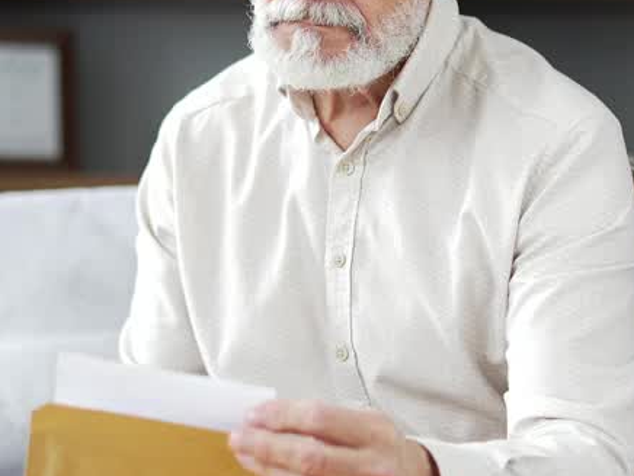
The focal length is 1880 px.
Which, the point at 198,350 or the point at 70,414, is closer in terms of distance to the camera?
the point at 70,414

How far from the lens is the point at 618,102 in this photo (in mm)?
3991

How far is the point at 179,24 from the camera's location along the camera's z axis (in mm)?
3977

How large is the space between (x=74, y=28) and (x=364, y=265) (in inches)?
100

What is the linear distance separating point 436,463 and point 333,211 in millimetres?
387

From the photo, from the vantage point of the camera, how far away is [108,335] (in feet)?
7.37

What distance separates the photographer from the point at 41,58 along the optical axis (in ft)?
12.6

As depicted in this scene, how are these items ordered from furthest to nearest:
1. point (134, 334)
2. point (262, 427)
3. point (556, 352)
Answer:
1. point (134, 334)
2. point (556, 352)
3. point (262, 427)

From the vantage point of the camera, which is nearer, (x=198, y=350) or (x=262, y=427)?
(x=262, y=427)

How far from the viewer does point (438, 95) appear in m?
1.55

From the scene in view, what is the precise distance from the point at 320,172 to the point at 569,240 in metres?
0.24

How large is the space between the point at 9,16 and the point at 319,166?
2492mm

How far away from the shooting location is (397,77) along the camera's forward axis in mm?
1529

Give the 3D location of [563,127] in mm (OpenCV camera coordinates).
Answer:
(191, -86, 1472)

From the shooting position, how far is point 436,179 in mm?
1516

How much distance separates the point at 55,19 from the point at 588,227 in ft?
8.76

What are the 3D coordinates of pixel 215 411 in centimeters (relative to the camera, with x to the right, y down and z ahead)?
(-6, 10, 110)

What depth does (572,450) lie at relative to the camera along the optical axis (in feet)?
4.23

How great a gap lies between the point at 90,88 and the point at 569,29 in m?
1.02

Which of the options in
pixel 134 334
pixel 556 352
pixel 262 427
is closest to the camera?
pixel 262 427

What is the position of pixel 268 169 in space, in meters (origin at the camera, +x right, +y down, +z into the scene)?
(-0.04, -0.06, 1.58)

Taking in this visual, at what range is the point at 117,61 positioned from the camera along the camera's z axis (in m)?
3.97
